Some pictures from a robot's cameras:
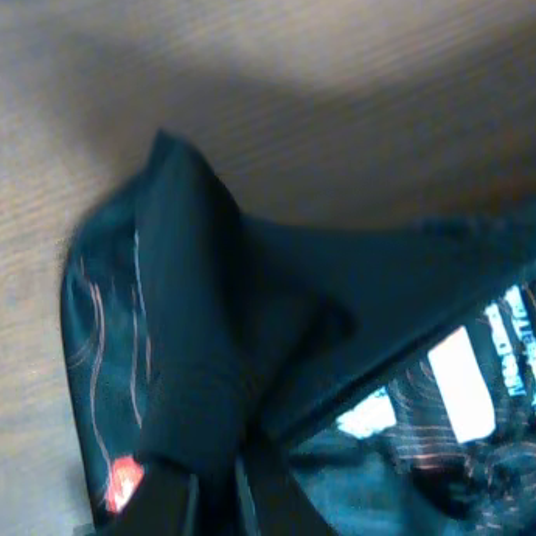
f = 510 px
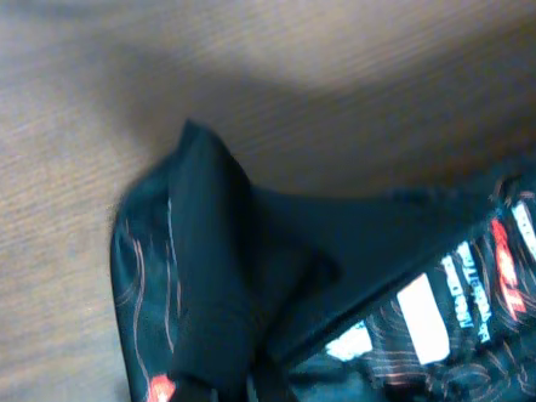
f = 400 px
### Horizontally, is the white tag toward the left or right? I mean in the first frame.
Right

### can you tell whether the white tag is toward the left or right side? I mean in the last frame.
Right

